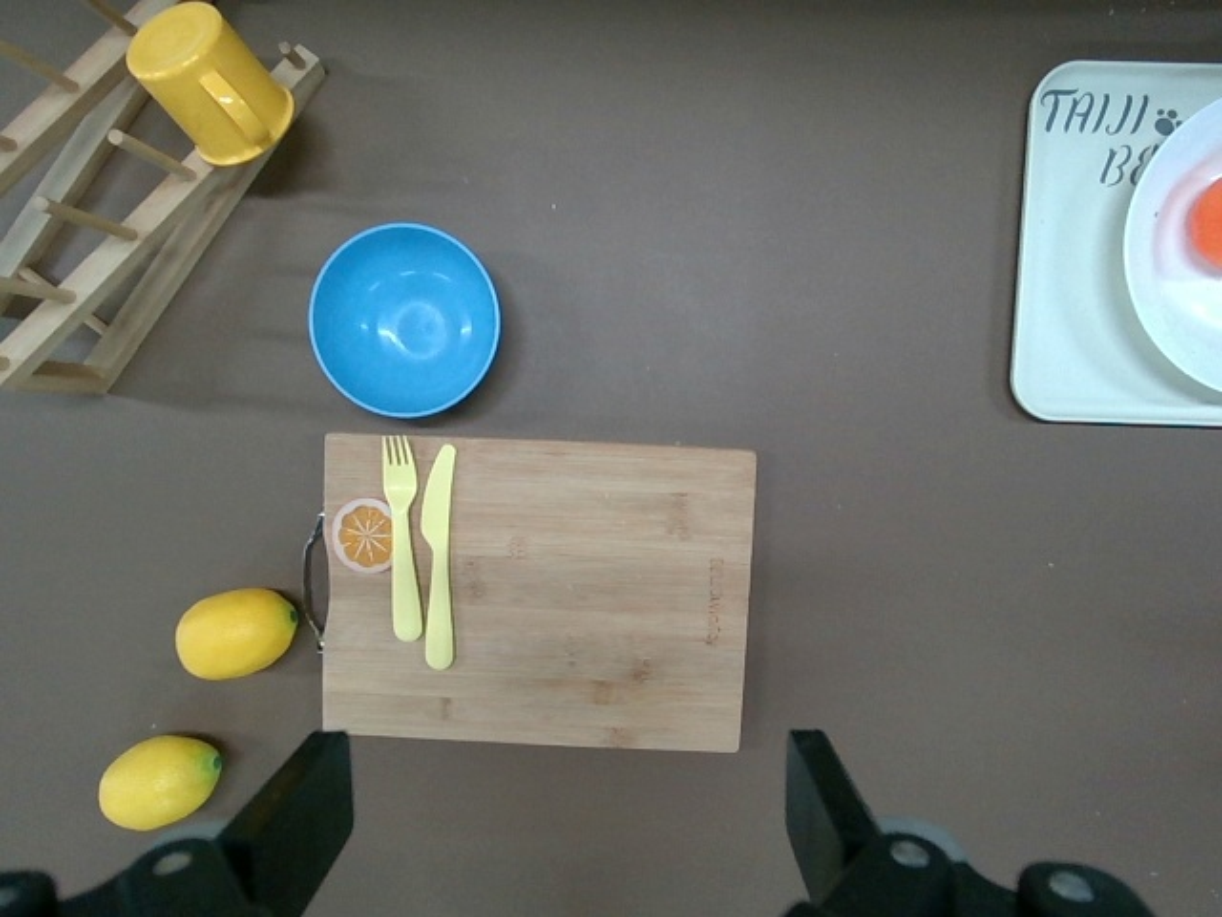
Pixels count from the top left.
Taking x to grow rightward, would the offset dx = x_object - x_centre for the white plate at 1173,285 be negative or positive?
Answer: Positive
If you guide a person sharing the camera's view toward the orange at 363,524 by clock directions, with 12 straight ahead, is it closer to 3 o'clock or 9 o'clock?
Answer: 9 o'clock
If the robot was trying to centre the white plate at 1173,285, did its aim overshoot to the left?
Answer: Yes
